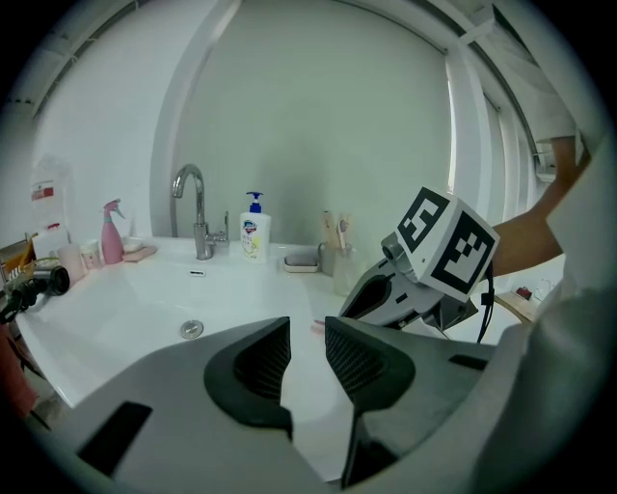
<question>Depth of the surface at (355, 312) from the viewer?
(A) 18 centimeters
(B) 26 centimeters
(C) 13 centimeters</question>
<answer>A</answer>
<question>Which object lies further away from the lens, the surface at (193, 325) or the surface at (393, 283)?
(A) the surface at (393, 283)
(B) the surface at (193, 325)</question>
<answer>B</answer>
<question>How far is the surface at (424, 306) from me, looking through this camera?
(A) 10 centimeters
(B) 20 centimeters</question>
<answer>A</answer>
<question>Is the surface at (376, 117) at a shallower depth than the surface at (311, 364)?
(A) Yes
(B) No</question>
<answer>B</answer>
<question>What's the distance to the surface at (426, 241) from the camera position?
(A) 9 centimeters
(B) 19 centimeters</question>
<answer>A</answer>
